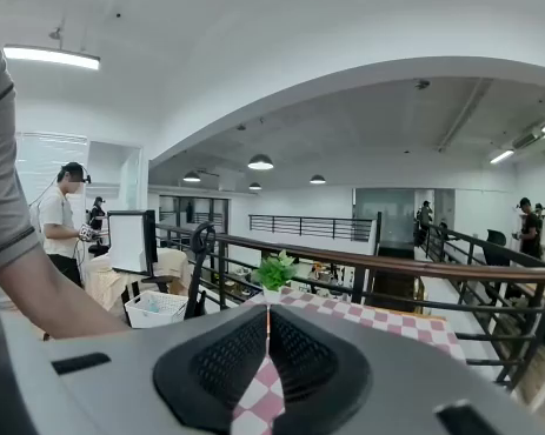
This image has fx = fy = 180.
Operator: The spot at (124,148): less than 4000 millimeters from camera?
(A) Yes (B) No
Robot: A
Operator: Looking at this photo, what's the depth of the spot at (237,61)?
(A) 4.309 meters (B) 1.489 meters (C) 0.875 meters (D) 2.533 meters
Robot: B
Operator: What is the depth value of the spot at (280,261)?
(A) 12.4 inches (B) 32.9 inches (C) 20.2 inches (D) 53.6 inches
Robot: B
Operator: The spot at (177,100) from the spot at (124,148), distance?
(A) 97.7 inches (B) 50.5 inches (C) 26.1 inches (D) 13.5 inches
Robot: B
